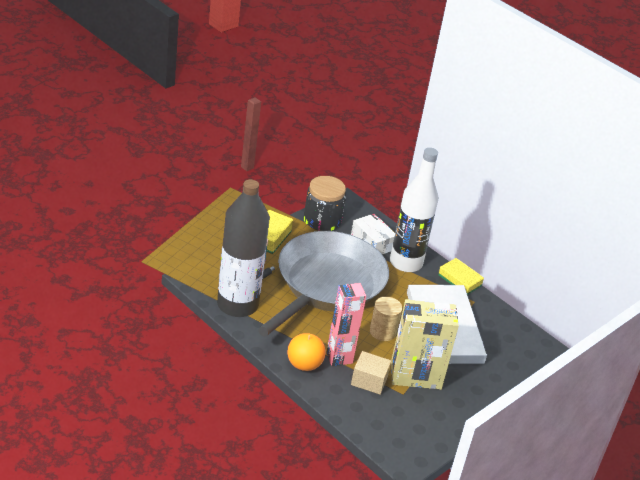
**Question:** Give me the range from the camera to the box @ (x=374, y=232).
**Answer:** 8.7 ft.

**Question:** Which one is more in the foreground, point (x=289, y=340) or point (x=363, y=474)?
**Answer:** Point (x=289, y=340).

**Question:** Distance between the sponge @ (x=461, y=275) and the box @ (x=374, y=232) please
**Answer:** 0.7 ft.

